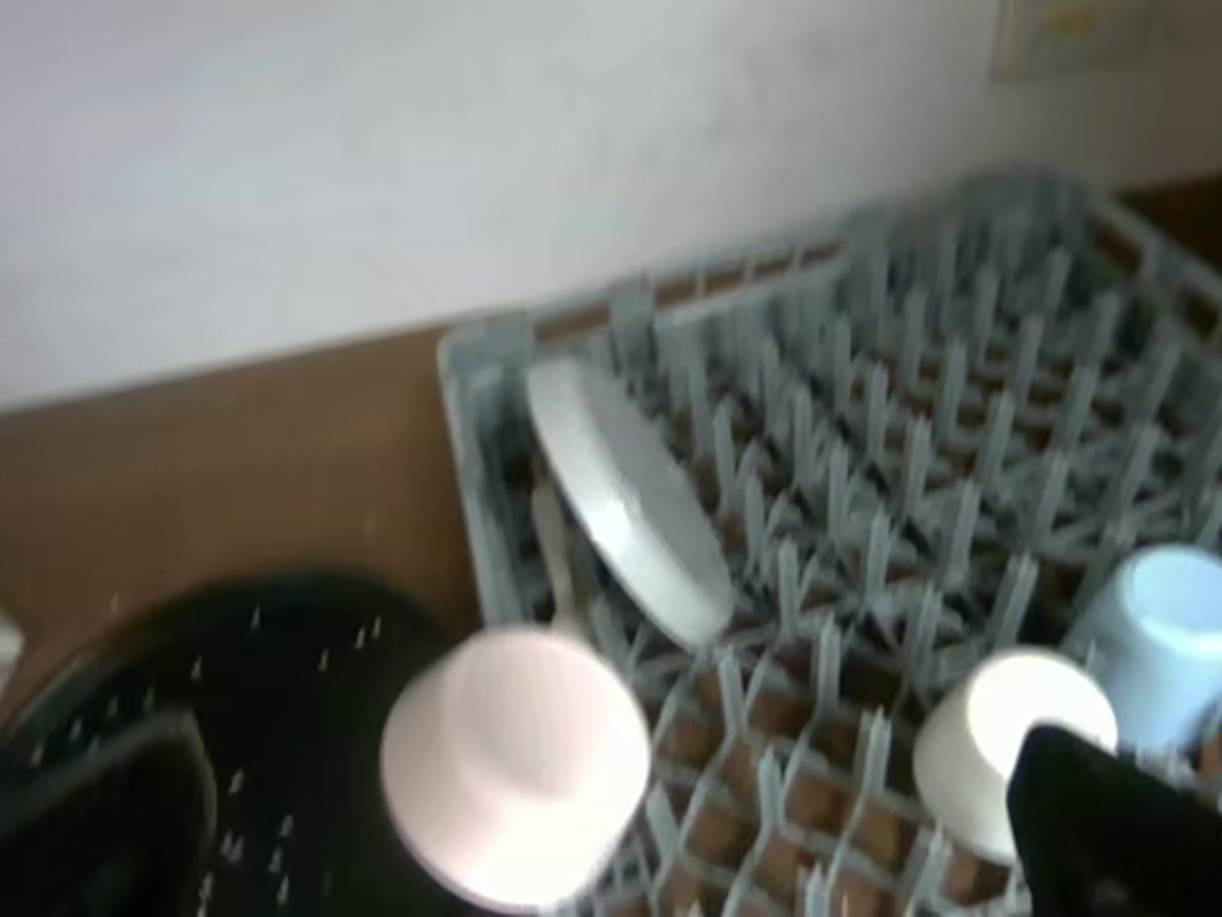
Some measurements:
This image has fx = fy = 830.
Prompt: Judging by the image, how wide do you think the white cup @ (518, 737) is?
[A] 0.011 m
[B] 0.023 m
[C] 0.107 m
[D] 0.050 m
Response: [C]

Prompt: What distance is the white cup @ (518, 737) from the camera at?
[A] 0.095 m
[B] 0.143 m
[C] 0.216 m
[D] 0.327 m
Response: [D]

